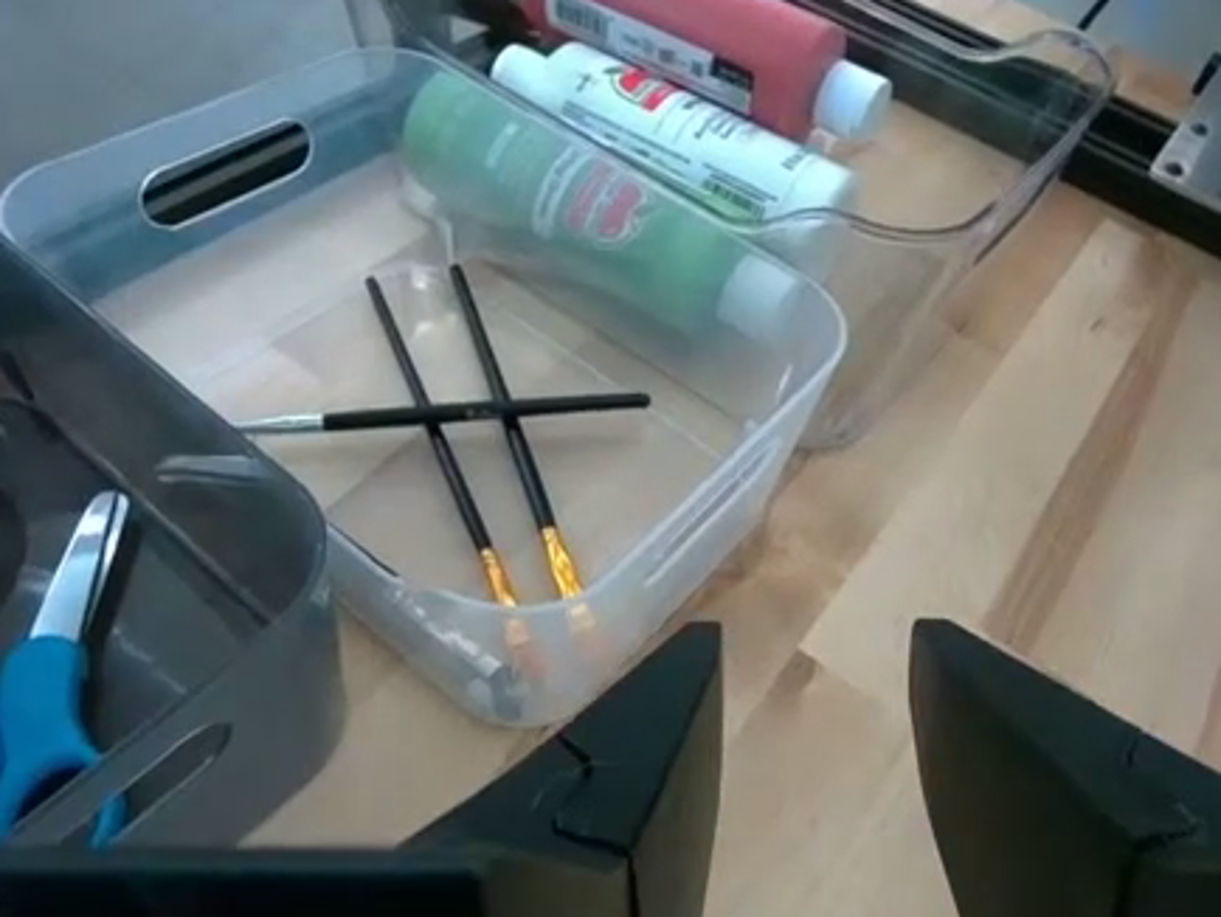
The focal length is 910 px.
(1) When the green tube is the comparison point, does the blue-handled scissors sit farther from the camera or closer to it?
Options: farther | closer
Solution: closer
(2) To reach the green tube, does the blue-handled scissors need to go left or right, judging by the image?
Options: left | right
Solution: right
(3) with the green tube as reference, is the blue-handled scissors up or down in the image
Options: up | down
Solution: down
